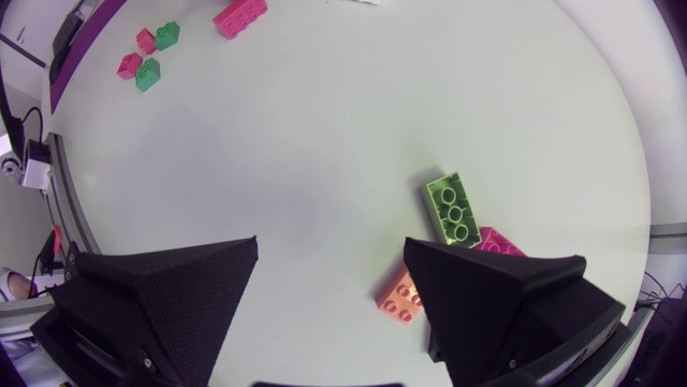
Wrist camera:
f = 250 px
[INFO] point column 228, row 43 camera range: 23.3 cm
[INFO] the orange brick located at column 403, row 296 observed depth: 17.0 cm
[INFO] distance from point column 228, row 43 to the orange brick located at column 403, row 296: 31.2 cm
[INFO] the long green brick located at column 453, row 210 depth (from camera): 18.2 cm
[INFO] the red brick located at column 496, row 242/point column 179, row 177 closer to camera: the red brick located at column 496, row 242
